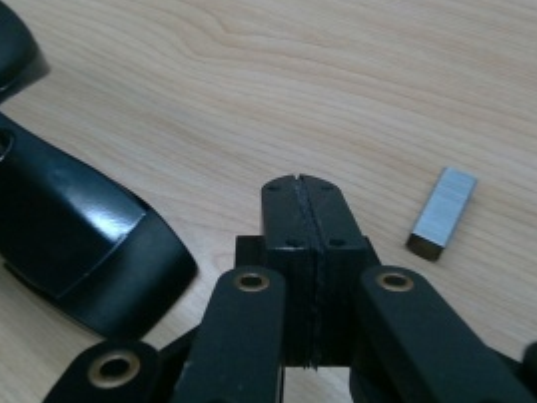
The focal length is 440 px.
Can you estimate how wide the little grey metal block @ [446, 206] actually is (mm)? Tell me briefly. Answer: Around 12 millimetres across.
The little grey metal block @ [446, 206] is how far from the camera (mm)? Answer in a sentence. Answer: Its depth is about 158 millimetres.
